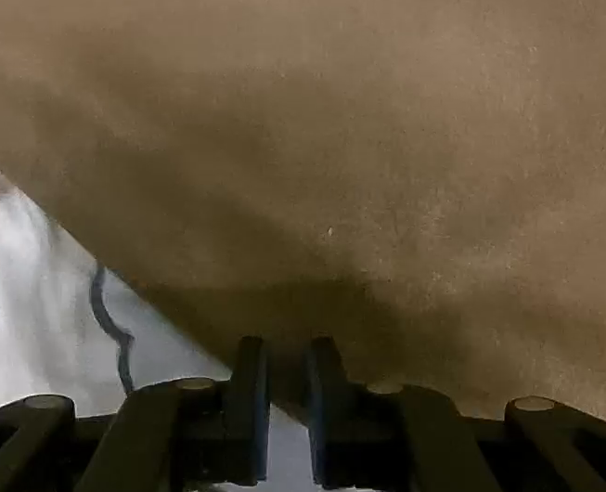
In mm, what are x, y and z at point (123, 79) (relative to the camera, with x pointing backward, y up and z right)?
(-234, 58, -63)

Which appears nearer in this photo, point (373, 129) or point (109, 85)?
point (373, 129)

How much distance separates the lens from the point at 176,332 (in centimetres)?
20.3

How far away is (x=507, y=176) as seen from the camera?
0.574ft

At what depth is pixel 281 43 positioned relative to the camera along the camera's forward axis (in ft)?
0.697

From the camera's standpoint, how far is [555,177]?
169 millimetres

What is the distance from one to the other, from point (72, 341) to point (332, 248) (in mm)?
94

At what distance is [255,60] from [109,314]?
9.3 centimetres

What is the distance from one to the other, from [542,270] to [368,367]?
5.0 cm

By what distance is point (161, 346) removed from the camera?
0.204m

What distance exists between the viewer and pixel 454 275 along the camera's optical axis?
174mm

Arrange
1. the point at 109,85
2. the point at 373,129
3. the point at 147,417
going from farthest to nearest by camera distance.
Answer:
the point at 109,85
the point at 373,129
the point at 147,417

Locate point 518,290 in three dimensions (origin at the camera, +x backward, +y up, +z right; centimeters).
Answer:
(-16.7, -1.1, 5.4)

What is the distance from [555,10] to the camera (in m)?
0.178

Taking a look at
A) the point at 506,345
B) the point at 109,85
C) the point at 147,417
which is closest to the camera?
the point at 147,417

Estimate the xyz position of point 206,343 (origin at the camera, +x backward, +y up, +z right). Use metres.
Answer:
(-0.197, -0.028, -0.028)

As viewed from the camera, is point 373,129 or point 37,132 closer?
point 373,129

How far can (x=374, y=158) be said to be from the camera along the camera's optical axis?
19.1cm

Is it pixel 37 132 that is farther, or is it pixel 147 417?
pixel 37 132

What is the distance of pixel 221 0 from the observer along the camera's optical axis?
0.226m

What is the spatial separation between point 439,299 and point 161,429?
0.345ft

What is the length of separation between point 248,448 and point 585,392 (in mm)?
99

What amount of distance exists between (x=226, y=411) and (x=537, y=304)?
0.316ft
